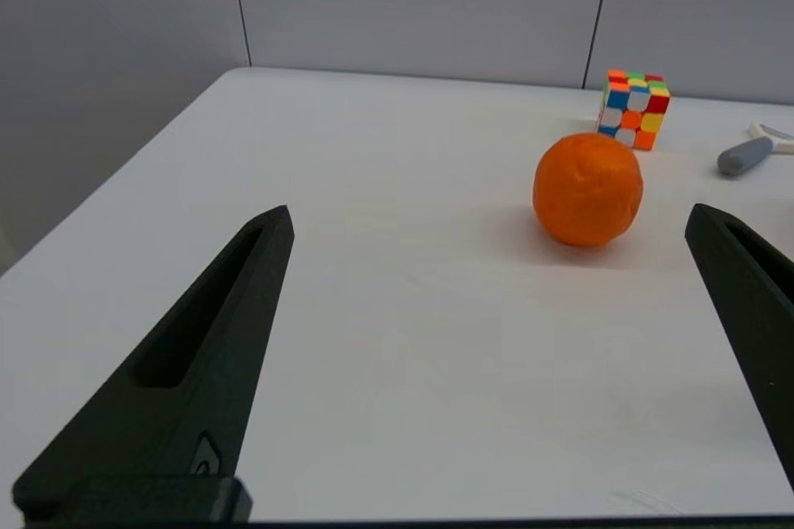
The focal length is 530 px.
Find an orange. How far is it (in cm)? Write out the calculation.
Position in the image: (589, 185)
Endpoints: (573, 245), (601, 135)
Apparent size = sqrt((601 - 573)^2 + (245 - 135)^2) = 114 px
Physical size: about 7.7 cm
Depth = focal length * physical size / apparent size = 530 * 7.7 / 114 = 35.8 cm
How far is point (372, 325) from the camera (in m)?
0.309
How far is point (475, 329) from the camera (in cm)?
31.1
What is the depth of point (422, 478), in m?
0.237
